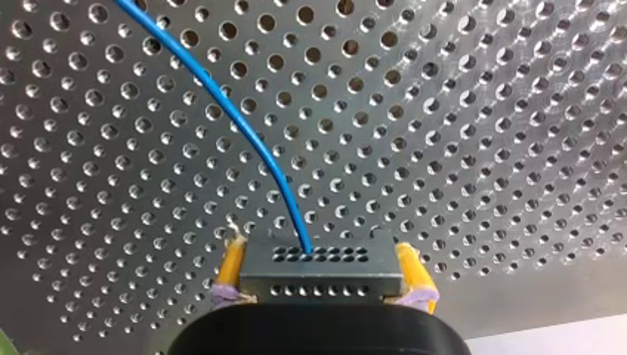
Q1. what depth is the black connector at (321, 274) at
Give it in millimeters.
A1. Close to 106 mm.

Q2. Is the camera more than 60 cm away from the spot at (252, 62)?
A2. Nope

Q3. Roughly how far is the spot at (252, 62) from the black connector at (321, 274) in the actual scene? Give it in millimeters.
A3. Roughly 159 mm.

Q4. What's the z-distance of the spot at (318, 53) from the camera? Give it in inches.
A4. The camera is 9.3 in from the spot at (318, 53).

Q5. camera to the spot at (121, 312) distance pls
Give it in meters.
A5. I'd say 0.322 m.

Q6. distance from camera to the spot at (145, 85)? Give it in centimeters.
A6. It's roughly 23.9 cm from the lens.

